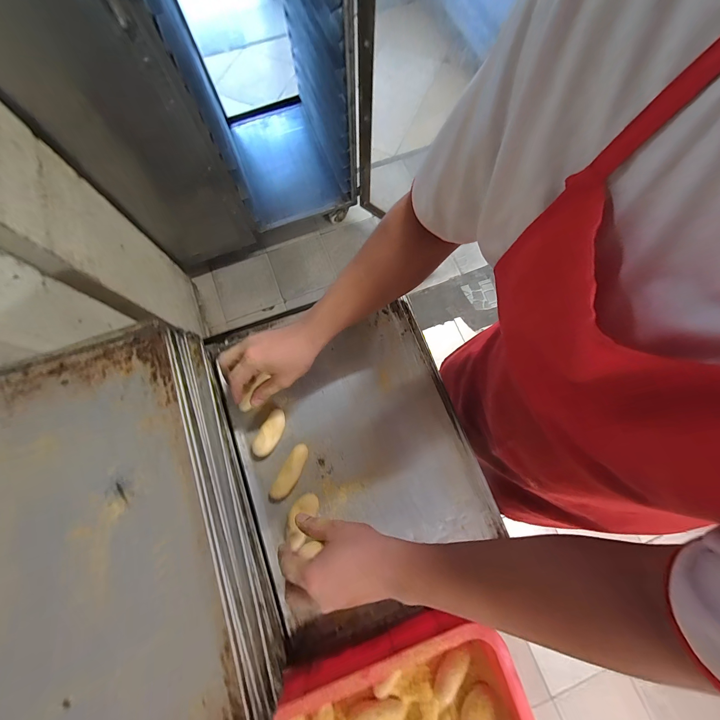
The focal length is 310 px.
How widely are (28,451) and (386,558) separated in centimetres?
41.8

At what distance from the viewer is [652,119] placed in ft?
0.509

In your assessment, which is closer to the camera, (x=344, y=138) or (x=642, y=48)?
(x=642, y=48)

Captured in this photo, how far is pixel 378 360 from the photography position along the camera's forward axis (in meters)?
0.524

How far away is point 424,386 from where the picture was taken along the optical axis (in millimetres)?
517

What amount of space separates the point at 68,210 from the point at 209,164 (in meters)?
0.470

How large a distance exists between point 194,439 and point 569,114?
44.0 cm

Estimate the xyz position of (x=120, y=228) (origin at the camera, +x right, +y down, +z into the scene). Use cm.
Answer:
(-84.2, -46.3, 108.5)

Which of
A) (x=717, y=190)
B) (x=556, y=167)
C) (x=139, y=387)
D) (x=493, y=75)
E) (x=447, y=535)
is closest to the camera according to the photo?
(x=717, y=190)

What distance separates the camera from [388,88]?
112.6 centimetres

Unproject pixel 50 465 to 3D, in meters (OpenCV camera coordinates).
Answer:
(-0.350, 0.120, 0.349)

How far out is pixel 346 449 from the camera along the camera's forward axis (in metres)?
0.493

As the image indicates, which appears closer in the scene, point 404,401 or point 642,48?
point 642,48

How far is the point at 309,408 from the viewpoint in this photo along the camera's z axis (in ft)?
1.660

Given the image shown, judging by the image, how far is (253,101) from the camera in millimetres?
2014

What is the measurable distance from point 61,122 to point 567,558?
4.638ft

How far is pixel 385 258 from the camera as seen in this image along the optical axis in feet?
1.301

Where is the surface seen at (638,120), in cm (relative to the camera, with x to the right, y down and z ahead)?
(14.5, -12.5, 16.0)

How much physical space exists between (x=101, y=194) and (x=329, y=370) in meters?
1.131

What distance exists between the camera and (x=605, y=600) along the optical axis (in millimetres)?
249

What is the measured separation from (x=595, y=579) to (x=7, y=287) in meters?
1.023

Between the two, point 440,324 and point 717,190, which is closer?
point 717,190

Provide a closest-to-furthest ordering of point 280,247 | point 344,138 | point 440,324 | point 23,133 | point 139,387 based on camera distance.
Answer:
1. point 139,387
2. point 23,133
3. point 344,138
4. point 440,324
5. point 280,247
